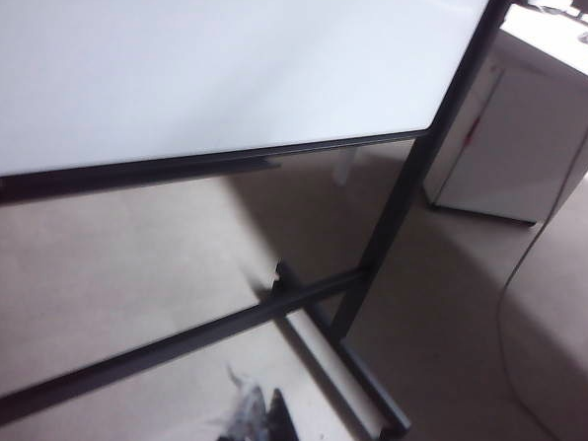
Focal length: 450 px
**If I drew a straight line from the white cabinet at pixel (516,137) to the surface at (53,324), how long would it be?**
1.59 m

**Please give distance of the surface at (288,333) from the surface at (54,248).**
0.73 m

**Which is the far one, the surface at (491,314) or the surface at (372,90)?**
The surface at (491,314)

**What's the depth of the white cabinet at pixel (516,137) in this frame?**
1.61 m

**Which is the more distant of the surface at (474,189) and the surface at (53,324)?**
The surface at (474,189)

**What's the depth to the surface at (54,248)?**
1.33 m

